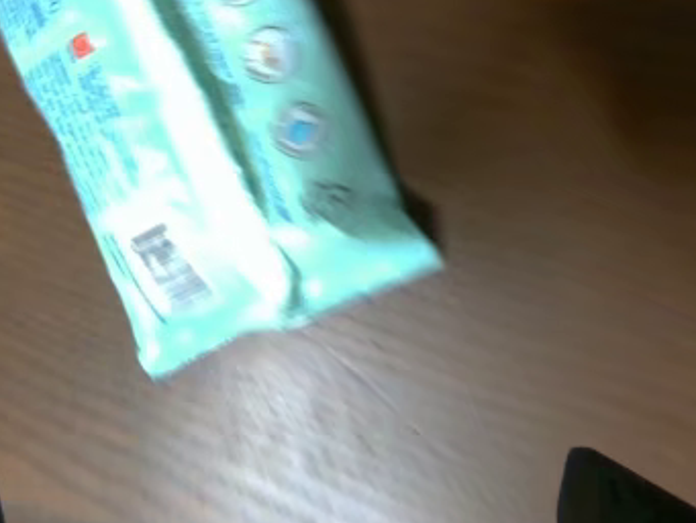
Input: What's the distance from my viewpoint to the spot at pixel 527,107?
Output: 16.2 cm
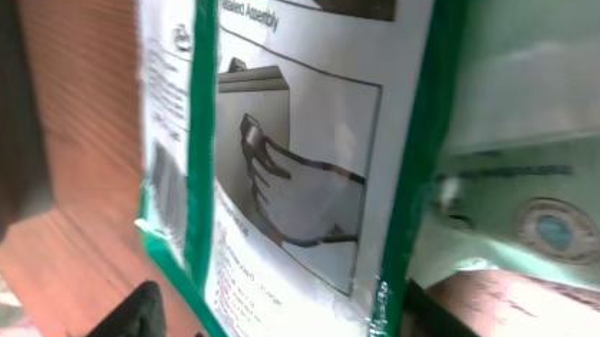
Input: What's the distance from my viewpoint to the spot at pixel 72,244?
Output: 30.8 cm
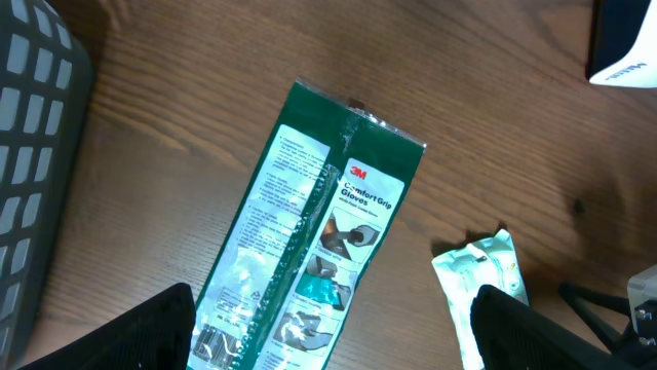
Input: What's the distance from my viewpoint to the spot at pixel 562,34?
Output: 33.1 cm
